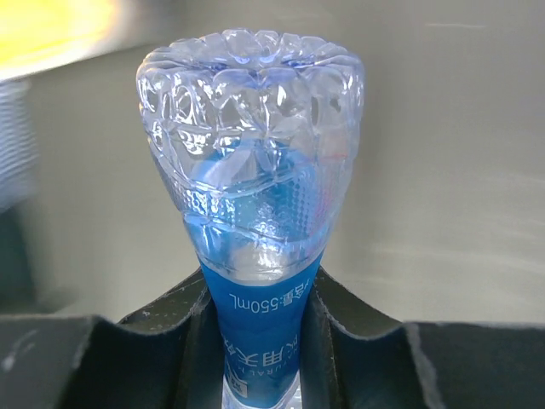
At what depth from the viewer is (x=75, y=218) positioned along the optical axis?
494 millimetres

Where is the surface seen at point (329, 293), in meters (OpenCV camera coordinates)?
(0.016, 0.024, 0.092)

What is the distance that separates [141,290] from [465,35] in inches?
17.97

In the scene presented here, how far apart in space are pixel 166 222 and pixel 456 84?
333mm

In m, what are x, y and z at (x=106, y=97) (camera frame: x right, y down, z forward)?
(-0.208, -0.137, 0.414)

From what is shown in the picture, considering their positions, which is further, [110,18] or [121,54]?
[121,54]

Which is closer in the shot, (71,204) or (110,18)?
(110,18)

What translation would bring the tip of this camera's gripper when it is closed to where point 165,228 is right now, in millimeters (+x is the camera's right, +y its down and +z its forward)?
(-128, 6, 264)

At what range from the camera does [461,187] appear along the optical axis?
26.0 centimetres

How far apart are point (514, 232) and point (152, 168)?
1.210ft

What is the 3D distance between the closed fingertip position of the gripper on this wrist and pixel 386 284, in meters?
0.19

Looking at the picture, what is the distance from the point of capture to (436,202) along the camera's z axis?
270 mm

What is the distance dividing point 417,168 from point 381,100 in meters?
0.06

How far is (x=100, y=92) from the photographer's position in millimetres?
416

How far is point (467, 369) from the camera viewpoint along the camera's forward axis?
3.1 centimetres

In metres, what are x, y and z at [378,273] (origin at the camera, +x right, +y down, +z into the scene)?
(0.097, 0.061, 0.303)

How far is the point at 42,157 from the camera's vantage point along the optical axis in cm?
50.0

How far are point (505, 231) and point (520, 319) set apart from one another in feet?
0.24

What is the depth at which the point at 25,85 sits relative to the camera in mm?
483

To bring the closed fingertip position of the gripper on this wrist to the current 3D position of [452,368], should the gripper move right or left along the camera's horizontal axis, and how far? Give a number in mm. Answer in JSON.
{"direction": "right", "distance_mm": 21}

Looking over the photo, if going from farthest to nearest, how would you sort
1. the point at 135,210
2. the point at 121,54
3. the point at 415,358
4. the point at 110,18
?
the point at 135,210 → the point at 121,54 → the point at 110,18 → the point at 415,358

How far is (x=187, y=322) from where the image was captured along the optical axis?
2.73 inches

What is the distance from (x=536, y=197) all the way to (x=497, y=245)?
0.144ft

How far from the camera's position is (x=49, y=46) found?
27.7 cm

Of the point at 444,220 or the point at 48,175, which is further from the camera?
the point at 48,175

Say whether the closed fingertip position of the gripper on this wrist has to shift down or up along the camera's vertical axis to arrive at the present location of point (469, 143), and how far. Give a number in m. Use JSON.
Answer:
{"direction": "up", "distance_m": 0.069}

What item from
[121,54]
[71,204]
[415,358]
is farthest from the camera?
[71,204]
